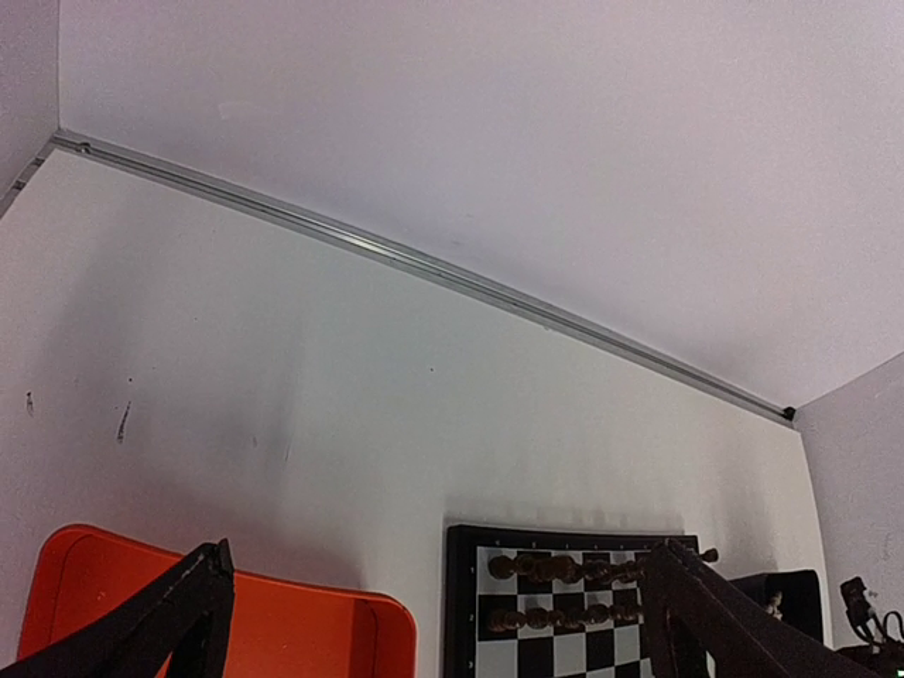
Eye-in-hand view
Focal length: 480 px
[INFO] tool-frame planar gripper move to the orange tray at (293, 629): Left 3.2 in / down 6.3 in
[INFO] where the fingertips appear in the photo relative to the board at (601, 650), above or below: Above
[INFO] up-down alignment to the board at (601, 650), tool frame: Down 10.0 in
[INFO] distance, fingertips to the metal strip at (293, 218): 14.0 in
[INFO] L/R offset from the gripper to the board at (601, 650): Right 4.8 in
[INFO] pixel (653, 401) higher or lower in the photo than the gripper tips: Higher
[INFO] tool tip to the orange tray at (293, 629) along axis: 2.8 in
